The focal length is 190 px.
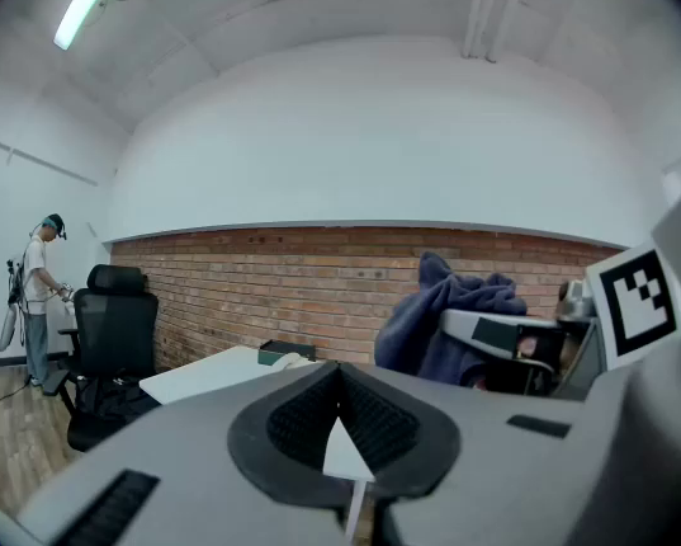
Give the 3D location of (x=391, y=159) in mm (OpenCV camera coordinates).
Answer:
(237, -529, 797)

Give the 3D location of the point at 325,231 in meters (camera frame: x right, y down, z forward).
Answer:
(-0.080, -0.217, 0.989)

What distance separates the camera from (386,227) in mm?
933

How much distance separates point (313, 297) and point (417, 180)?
75.1 cm

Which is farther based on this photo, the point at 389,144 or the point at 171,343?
the point at 171,343

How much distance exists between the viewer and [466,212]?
2.382 ft

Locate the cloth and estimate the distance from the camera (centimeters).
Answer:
[439,311], 16.2 centimeters

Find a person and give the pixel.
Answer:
(46, 293)

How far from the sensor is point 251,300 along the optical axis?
40.98 inches

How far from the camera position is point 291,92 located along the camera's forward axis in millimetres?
944

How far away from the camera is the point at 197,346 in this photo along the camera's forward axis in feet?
3.62

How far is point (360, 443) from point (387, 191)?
867 mm

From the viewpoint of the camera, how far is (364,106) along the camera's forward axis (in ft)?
2.75

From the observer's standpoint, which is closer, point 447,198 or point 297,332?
point 447,198

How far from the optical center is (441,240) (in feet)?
2.89

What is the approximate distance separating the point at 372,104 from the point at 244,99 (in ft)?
3.21

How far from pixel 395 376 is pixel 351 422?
0.04m

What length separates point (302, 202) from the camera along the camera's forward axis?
2.846 ft

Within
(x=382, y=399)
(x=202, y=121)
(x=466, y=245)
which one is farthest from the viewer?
(x=202, y=121)
